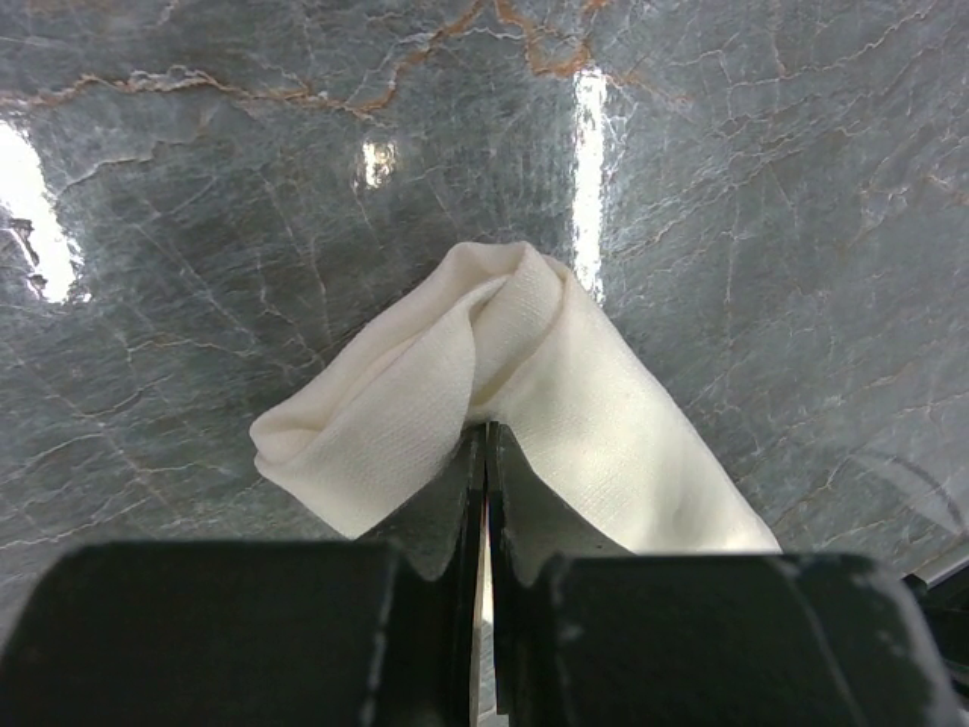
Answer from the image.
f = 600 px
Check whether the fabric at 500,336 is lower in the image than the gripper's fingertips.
no
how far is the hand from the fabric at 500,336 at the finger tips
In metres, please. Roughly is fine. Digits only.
0.03
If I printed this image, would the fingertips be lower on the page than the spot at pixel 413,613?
no
